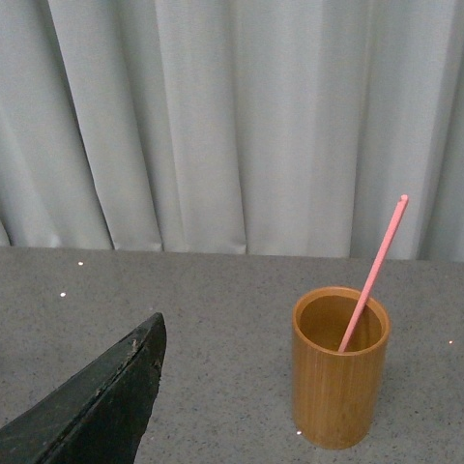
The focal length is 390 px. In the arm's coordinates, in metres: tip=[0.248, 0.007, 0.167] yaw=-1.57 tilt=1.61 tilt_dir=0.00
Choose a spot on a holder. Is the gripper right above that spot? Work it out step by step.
Holder: pixel (341, 388)
Spot straight below the gripper: below the picture
Offset right in the picture ≈ 0.033 m
Offset up in the picture ≈ 0.140 m
Picture right, in the arm's axes = (cos(yaw), sin(yaw)) = (cos(-1.57), sin(-1.57)) = (0.001, -1.000)
Picture up, in the arm's axes = (-sin(yaw), cos(yaw)) = (1.000, 0.001)
Move = offset right · picture right + offset up · picture up = 0.033 · (0.001, -1.000) + 0.140 · (1.000, 0.001) = (0.140, -0.033) m
New position = tip + move = (0.248, 0.007) + (0.140, -0.033) = (0.388, -0.026) m
Length of the move = √(0.140² + (-0.033)²) = 0.144 m
Lined up (within 0.02 m)? 0.144 ≥ 0.02, so no
